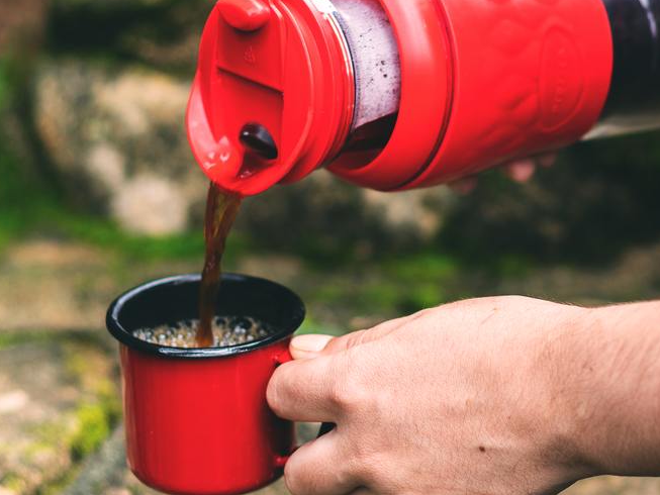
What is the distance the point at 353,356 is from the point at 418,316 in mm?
72

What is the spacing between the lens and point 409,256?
7.15 feet

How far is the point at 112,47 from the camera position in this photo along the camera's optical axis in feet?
7.67

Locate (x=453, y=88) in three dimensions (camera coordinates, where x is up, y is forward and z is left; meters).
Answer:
(0.16, 1.11, -0.12)

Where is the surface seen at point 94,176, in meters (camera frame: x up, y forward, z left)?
(0.15, 2.35, 0.48)

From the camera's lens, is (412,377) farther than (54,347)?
No

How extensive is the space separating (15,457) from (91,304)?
0.50 metres

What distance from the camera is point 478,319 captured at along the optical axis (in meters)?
1.03

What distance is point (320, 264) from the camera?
2.19m

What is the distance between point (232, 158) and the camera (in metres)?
1.11

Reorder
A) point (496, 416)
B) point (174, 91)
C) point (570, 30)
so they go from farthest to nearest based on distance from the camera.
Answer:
point (174, 91), point (570, 30), point (496, 416)

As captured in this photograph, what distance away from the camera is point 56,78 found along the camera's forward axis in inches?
94.3

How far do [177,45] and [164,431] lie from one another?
4.17ft

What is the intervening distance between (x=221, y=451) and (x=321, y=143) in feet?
1.07

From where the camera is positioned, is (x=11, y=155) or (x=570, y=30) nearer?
(x=570, y=30)

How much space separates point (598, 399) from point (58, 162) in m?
1.71

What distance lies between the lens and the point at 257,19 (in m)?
1.02

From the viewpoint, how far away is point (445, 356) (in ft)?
3.35

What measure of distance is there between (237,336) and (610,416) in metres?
0.50

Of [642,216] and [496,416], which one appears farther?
[642,216]

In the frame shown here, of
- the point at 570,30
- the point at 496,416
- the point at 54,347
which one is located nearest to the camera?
the point at 496,416

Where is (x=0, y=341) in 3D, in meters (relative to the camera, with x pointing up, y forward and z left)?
(-0.16, 1.95, 0.54)

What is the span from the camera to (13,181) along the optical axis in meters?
2.48
